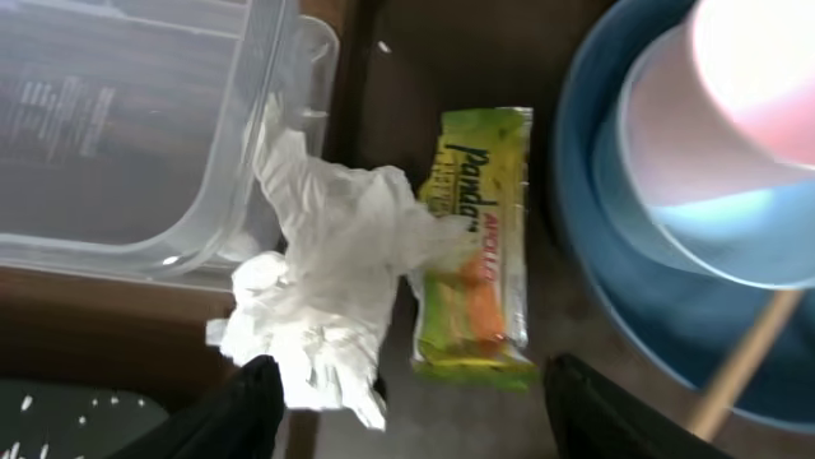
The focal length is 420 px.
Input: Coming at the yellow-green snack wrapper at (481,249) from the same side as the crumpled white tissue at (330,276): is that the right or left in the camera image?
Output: Left.
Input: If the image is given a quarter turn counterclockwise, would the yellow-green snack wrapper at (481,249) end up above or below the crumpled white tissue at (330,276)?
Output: Above.
